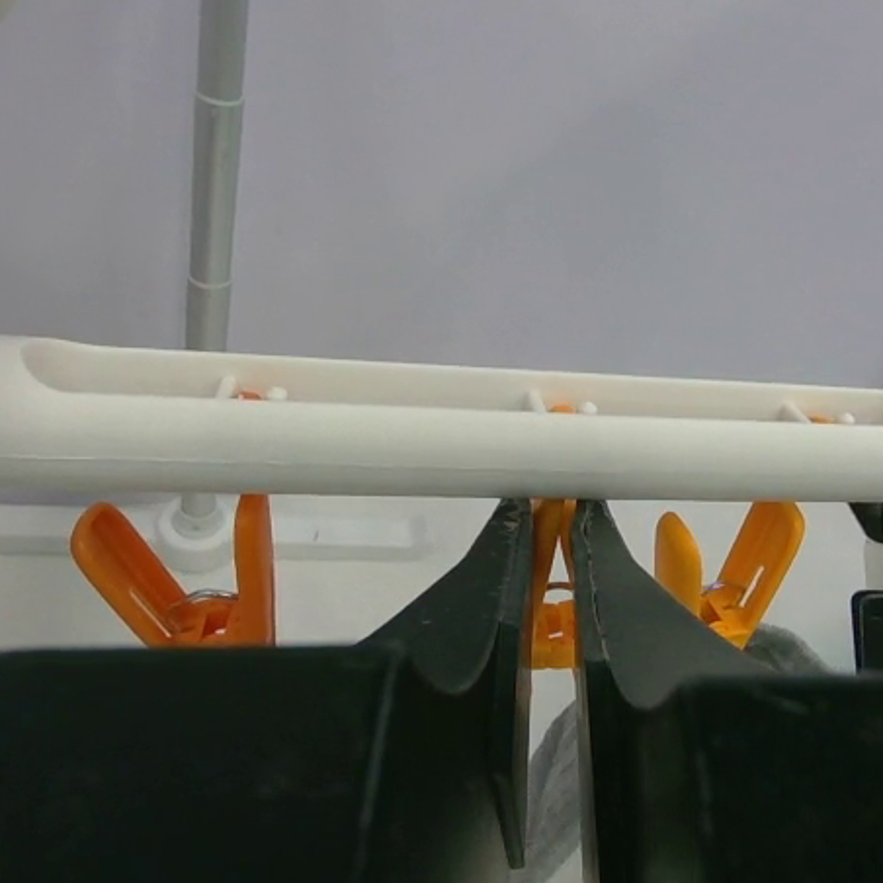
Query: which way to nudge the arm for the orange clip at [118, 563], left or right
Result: Left
